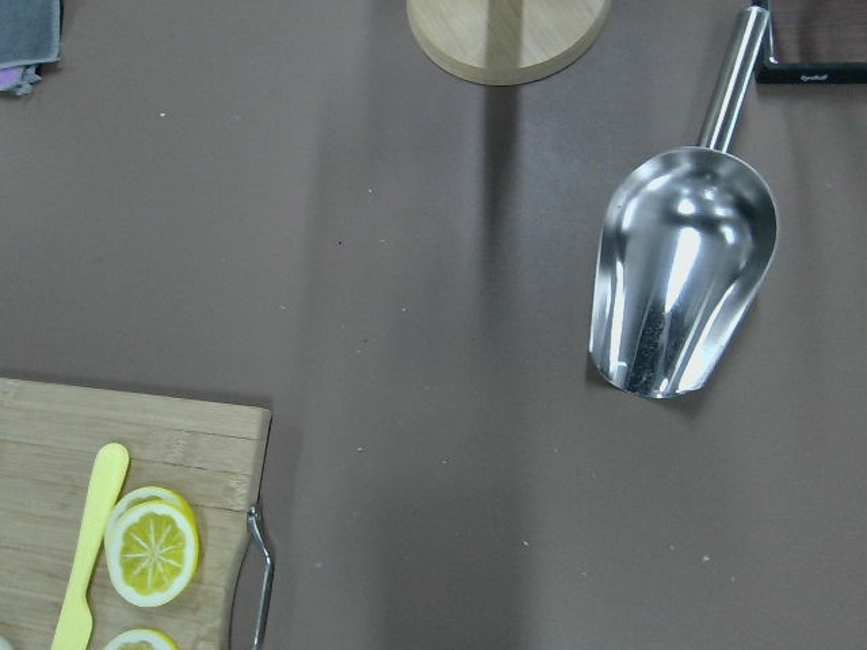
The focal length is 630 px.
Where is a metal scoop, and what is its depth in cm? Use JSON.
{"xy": [687, 243], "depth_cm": 37.8}
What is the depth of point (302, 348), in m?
0.426
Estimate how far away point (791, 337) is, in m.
0.385
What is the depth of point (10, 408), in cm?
43.5
